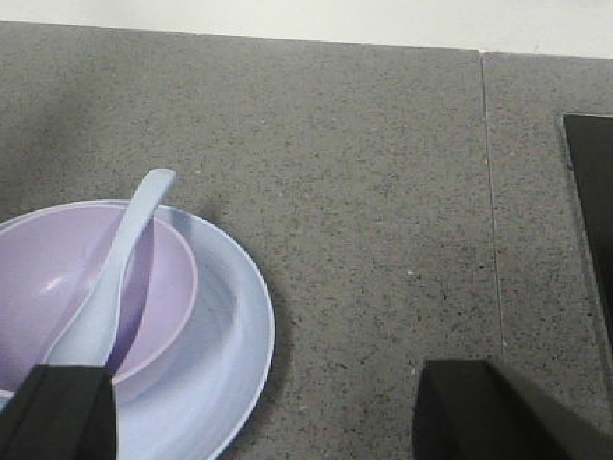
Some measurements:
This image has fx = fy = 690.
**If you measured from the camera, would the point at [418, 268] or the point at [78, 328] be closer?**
point at [78, 328]

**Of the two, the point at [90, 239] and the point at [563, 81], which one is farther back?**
point at [563, 81]

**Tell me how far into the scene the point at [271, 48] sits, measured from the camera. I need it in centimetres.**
67.4

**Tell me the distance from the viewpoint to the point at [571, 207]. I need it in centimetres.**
51.1

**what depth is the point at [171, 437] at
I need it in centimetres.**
36.2

